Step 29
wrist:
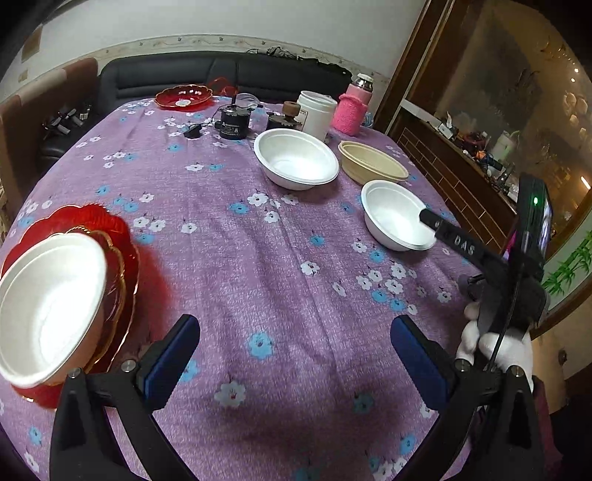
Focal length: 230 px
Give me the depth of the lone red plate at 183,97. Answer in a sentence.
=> I'd say 48.8 cm.
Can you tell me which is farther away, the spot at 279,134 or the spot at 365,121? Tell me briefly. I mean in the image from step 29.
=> the spot at 365,121
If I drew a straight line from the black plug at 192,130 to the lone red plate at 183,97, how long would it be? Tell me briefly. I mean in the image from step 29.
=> Close to 27.7 cm.
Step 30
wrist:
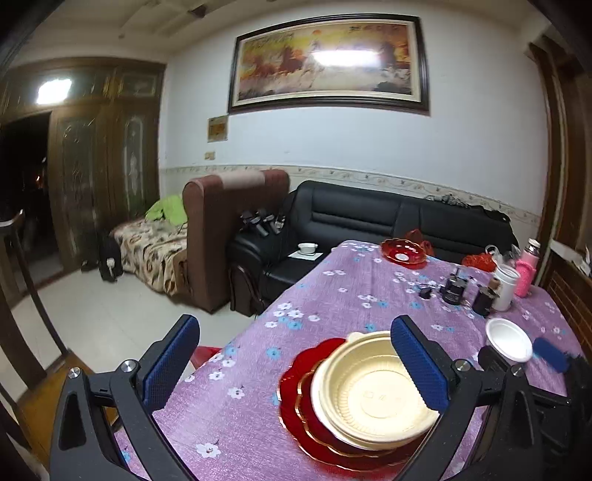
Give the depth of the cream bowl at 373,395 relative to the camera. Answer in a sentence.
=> It's 21.4 cm away.
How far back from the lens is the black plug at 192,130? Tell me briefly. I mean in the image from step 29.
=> Maybe 35.9 cm.
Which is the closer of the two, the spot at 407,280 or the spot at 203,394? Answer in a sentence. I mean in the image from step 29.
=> The spot at 203,394 is closest.
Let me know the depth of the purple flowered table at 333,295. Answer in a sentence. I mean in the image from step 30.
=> The depth is 48.7 cm.
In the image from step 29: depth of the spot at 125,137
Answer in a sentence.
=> It's about 32.2 cm away.
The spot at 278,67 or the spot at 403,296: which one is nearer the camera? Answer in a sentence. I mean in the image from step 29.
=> The spot at 403,296 is in front.
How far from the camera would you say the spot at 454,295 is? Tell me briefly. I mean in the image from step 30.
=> Somewhere near 45.4 cm.
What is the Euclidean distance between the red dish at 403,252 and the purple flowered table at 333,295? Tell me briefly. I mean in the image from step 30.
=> About 39.0 cm, straight-line.
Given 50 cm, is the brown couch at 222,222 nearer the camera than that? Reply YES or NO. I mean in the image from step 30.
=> NO
